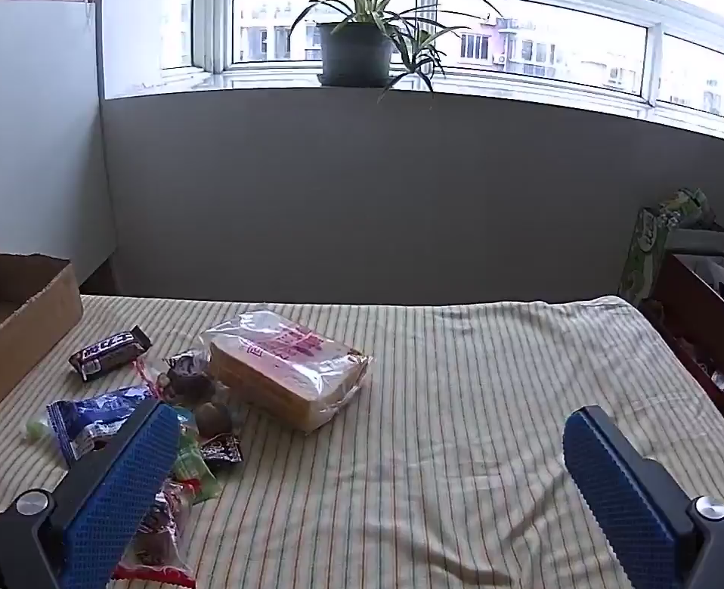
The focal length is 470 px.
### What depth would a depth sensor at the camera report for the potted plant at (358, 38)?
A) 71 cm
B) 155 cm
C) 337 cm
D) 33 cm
A) 71 cm

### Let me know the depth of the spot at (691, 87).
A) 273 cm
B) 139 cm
B) 139 cm

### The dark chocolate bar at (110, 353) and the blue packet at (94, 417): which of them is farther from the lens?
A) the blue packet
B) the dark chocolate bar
B) the dark chocolate bar

